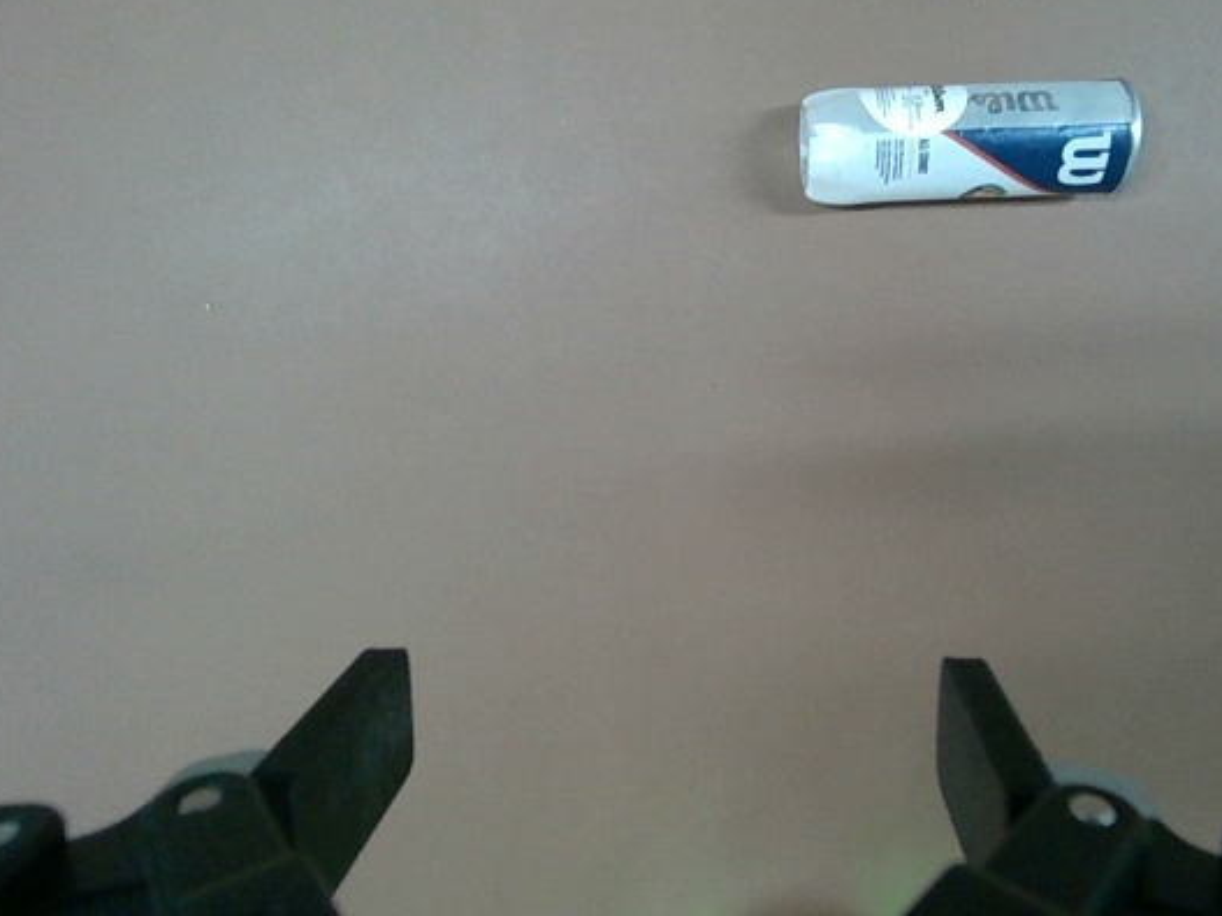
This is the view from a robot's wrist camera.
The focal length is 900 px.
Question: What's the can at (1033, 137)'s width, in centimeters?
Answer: around 7.2 cm

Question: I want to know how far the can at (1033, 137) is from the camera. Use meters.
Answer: around 0.568 m

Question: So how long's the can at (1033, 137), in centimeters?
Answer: around 21.6 cm

